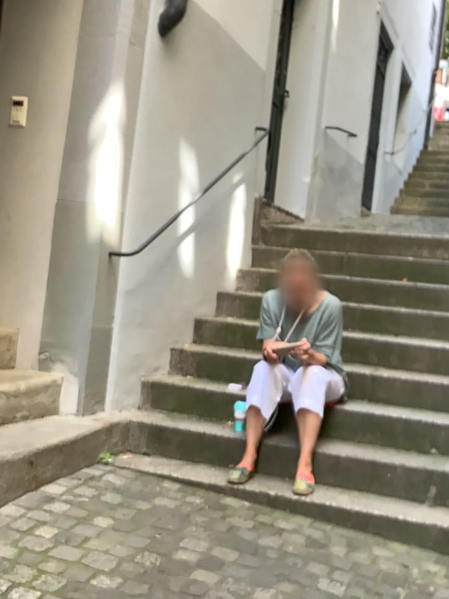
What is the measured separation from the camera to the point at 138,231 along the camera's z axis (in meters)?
4.66

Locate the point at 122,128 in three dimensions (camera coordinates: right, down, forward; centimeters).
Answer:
(-50, -84, 418)

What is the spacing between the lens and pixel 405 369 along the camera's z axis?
4.54 meters

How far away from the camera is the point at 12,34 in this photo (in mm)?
4322

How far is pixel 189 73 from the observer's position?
15.4 ft

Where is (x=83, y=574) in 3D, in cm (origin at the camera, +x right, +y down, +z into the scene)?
(-45, 89, 278)

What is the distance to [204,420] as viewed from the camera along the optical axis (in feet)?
14.5

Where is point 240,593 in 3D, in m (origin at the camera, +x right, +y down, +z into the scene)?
(0.05, 0.96, 2.80)

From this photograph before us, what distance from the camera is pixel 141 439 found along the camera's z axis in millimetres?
4287

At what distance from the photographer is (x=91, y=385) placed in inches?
170

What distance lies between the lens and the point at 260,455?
4.12m

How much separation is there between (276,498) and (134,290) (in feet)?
4.75

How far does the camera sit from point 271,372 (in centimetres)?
398
